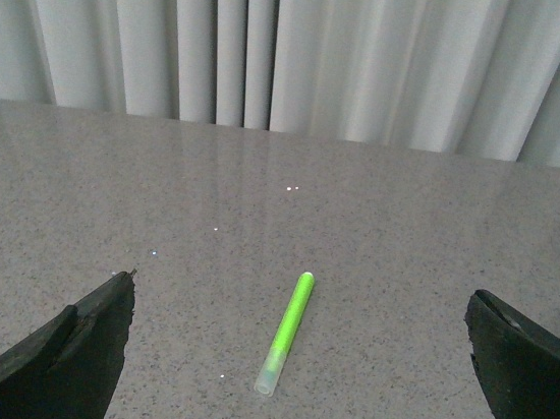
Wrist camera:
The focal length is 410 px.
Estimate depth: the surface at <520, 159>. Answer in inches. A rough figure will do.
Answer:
30
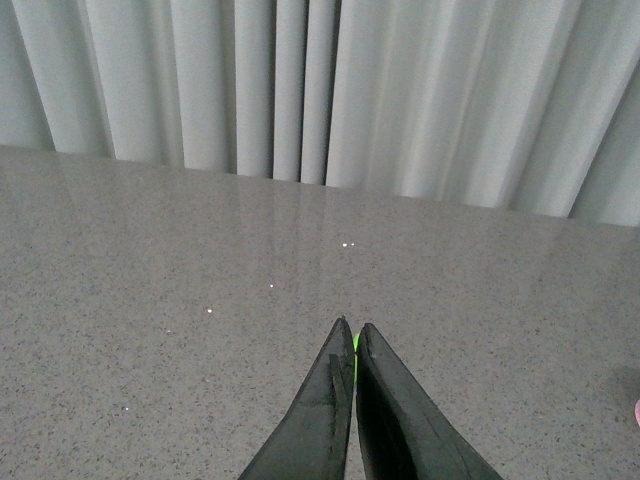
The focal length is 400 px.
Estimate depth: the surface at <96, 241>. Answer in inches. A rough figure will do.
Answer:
21
